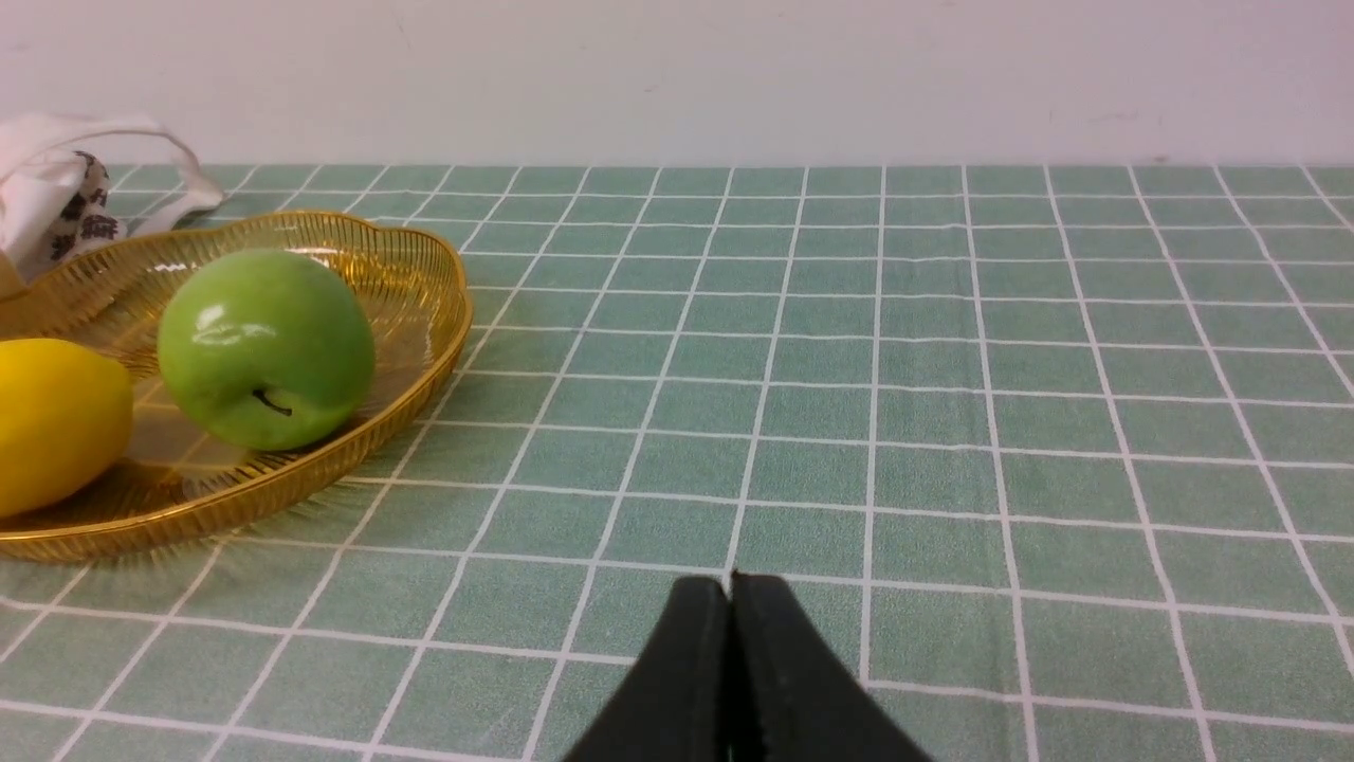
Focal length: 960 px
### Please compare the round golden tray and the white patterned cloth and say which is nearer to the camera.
the round golden tray

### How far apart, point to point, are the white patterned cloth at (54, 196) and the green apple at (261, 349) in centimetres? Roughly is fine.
roughly 24 cm

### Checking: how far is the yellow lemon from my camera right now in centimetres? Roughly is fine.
roughly 36 cm

